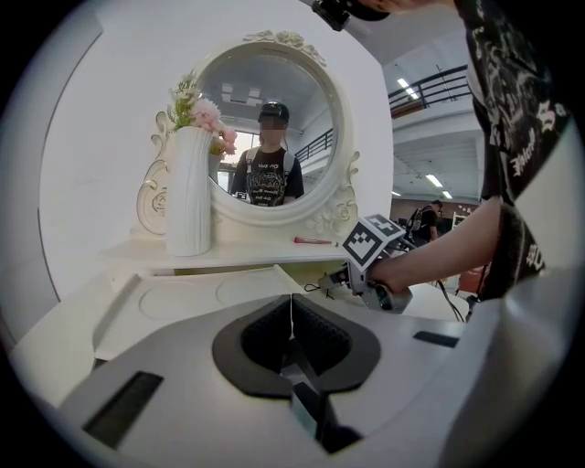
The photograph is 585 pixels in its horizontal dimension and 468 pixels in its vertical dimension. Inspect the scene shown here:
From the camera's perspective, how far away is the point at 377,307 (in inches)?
7.59

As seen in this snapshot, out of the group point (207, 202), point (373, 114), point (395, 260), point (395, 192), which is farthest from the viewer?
point (395, 192)

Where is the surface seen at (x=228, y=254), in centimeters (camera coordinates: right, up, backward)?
(-12.7, -4.8, -26.2)

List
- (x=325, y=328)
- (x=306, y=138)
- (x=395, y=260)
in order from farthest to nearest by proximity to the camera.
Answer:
1. (x=306, y=138)
2. (x=395, y=260)
3. (x=325, y=328)

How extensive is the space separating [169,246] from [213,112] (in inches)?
10.37

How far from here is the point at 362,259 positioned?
0.195 meters

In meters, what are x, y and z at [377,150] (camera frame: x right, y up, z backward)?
(0.386, 0.358, -0.500)

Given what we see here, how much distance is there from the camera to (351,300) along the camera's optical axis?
28.8 centimetres

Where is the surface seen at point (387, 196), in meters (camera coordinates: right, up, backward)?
(0.469, 0.165, -0.582)

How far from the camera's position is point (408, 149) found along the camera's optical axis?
1933 mm

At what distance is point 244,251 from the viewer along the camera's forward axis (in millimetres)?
290

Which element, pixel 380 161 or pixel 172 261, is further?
pixel 380 161

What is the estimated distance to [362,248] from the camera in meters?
0.197

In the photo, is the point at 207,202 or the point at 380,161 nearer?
the point at 207,202

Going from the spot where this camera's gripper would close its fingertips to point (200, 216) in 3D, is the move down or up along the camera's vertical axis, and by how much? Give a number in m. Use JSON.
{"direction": "up", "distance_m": 0.080}

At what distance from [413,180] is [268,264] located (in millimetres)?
4619

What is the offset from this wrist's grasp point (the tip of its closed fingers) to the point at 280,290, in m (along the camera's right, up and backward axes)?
(-0.024, -0.033, -0.081)

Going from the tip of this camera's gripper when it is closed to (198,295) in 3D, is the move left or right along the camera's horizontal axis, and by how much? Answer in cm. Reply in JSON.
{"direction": "left", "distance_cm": 12.9}

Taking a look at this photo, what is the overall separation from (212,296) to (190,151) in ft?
0.800

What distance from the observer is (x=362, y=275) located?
0.196 m

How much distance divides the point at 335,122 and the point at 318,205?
1.040 feet

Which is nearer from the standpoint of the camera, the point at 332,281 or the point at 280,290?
the point at 280,290

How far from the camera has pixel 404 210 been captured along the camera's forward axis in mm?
3479

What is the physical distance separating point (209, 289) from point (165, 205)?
0.581 ft

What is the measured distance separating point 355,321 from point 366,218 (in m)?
0.182

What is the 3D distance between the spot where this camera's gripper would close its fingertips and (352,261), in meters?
0.135

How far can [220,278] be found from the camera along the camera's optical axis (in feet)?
0.650
